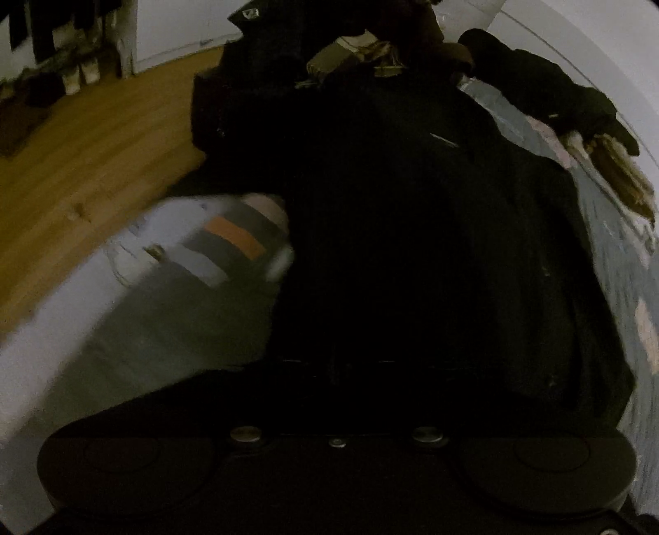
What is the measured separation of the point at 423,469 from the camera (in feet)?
0.159

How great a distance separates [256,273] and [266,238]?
0.119 feet

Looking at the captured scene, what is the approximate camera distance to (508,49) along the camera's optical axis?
29.91 inches

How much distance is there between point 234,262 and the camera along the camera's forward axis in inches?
9.53

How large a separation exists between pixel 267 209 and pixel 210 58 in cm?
145.2

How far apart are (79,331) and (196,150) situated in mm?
852

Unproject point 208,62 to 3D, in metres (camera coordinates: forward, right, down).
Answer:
(1.143, -0.622, -1.013)

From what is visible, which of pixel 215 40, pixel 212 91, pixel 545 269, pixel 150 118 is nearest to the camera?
pixel 545 269

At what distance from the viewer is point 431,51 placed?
0.580m

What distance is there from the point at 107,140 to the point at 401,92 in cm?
101.6

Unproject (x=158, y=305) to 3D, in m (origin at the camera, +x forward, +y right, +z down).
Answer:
(0.206, -0.136, 0.026)

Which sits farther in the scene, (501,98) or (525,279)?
(501,98)

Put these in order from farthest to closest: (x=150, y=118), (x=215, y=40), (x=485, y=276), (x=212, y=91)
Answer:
(x=215, y=40), (x=150, y=118), (x=212, y=91), (x=485, y=276)

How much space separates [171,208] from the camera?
10.44 inches

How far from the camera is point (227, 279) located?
0.232 metres

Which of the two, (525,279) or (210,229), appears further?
(210,229)

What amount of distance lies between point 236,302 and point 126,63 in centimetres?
146.4

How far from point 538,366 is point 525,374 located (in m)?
0.020

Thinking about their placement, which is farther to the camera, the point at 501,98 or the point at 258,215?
the point at 501,98

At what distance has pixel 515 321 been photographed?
0.181 metres

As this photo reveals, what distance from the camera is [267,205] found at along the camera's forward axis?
0.278m

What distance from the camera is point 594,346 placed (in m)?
0.223

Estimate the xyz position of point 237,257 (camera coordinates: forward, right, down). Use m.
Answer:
(0.245, -0.082, -0.011)
